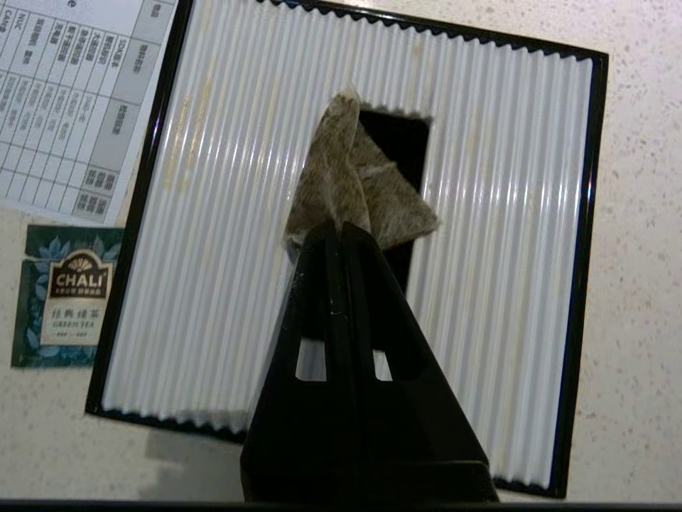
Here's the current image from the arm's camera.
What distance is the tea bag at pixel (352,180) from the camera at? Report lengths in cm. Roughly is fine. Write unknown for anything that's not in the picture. 13
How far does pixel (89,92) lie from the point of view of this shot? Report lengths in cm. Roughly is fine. 29
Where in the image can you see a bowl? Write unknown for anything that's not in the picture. unknown
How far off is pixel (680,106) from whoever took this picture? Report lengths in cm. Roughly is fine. 32
